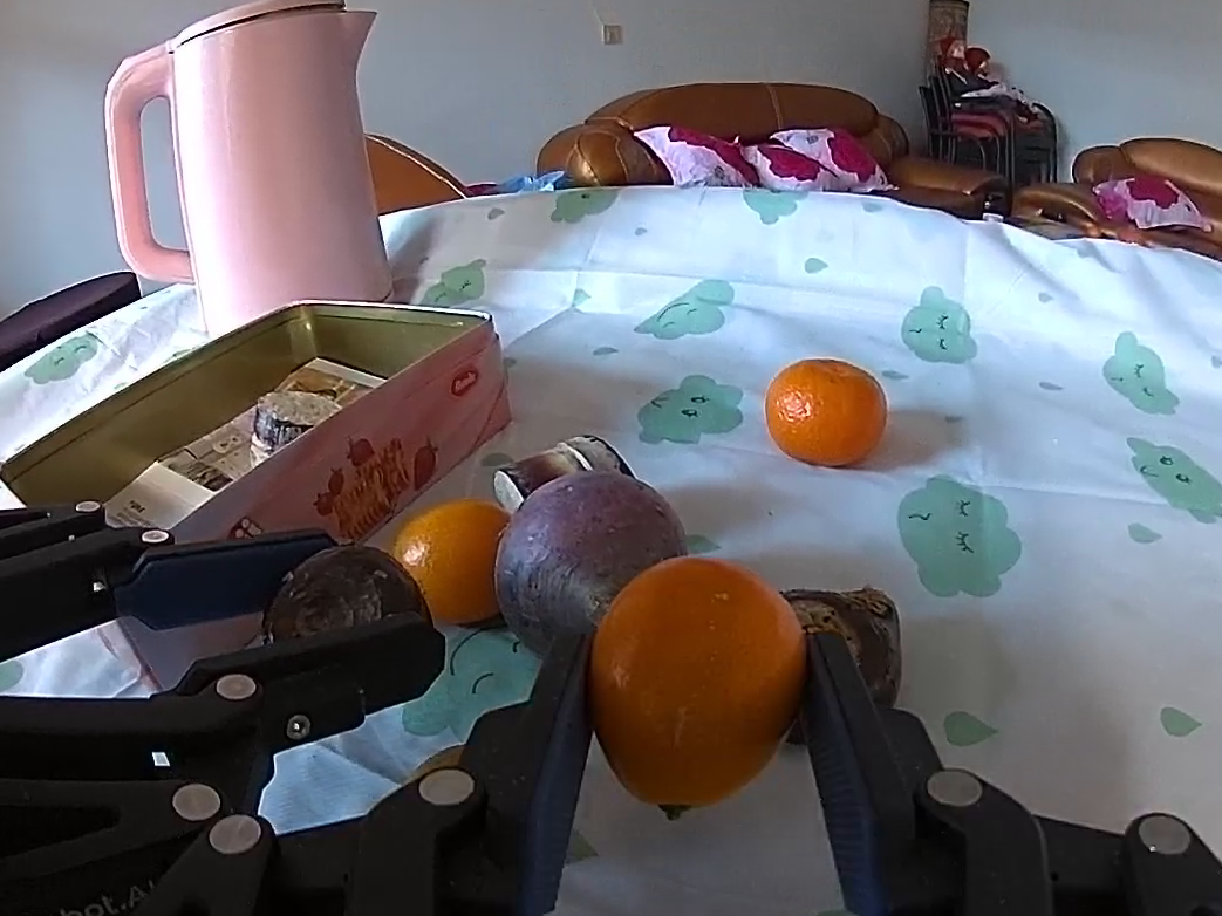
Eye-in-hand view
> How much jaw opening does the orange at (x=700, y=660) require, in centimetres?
3.3
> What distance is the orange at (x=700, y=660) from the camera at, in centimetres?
10.3
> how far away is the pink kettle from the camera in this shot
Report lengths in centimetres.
32.2
